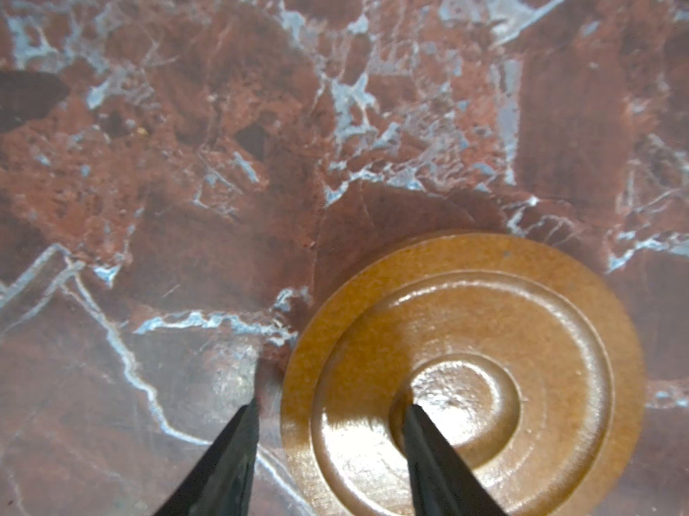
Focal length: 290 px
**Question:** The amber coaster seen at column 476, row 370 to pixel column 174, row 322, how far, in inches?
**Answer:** Around 3.8 inches.

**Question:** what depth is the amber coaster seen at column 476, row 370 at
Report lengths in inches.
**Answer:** Around 3.5 inches.

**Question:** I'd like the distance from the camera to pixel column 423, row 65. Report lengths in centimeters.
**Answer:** Around 8.0 centimeters.

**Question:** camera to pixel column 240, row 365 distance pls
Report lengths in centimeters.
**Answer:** Around 9.5 centimeters.

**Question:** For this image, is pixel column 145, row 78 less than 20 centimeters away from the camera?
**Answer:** Yep.

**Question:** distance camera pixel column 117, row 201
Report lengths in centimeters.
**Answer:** Around 8.4 centimeters.

